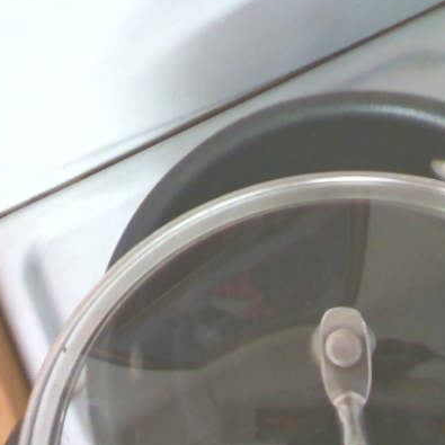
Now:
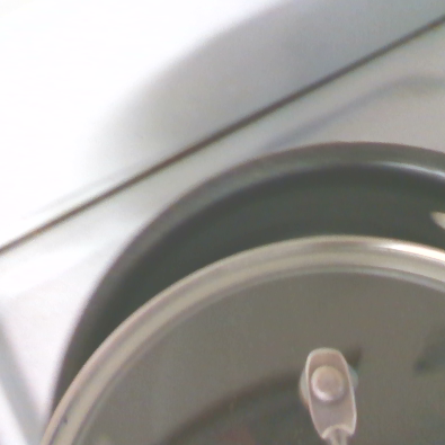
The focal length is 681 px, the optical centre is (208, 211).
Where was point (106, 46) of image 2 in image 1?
[153, 3]
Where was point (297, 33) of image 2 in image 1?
[318, 4]
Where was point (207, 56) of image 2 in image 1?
[238, 20]
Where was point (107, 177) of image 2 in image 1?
[141, 131]
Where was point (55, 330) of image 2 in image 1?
[88, 269]
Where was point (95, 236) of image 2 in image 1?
[126, 185]
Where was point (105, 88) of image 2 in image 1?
[148, 43]
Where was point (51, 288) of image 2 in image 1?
[85, 231]
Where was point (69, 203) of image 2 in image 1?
[105, 154]
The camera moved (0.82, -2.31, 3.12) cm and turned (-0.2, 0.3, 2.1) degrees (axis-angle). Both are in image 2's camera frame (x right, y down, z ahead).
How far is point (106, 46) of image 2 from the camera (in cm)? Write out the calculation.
Same point in image 1: (153, 3)
Lens distortion: small
With the camera's turn undone = (153, 3) rotated by (0.2, -0.3, -2.1) degrees = (142, 3)
Parallax in y = 3 - 46 = -43 px
Pixels from centre = 3 - 211 = -208 px
Depth = (focal length * move down - pixels from centre * move ahead) / parallax = (681 * (-2.31) - (-208) * 3.12) / (-43) = (-1573.11 - (-648.96)) / (-43) = -924.15 / (-43) = 21.5 cm
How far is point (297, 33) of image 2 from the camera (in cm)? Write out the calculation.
Same point in image 1: (318, 4)
Lens distortion: small
With the camera's turn undone = (318, 4) rotated by (0.2, -0.3, -2.1) degrees = (307, -2)
Parallax in y = -2 - 33 = -35 px
Pixels from centre = -2 - 211 = -213 px
Depth = (focal length * move down - pixels from centre * move ahead) / parallax = (681 * (-2.31) - (-213) * 3.12) / (-35) = (-1573.11 - (-664.56)) / (-35) = -908.55 / (-35) = 26.0 cm
